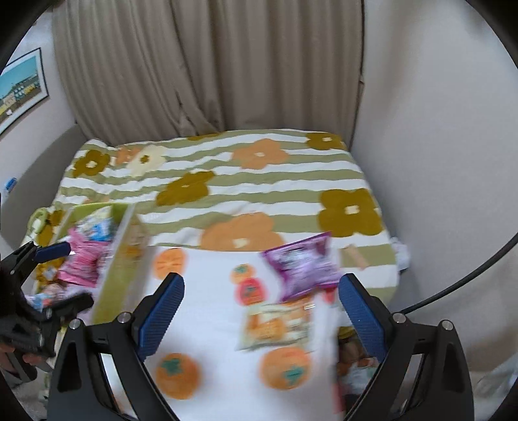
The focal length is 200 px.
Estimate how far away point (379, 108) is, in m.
0.768
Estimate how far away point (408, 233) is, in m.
0.673
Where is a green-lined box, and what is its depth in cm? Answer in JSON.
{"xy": [125, 259], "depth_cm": 32.6}
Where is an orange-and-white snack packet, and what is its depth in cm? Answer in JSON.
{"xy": [276, 325], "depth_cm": 27.3}
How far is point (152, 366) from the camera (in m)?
0.260
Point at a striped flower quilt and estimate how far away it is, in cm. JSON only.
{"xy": [233, 181], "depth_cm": 86.5}
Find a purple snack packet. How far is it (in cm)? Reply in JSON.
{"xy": [302, 267], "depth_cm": 31.5}
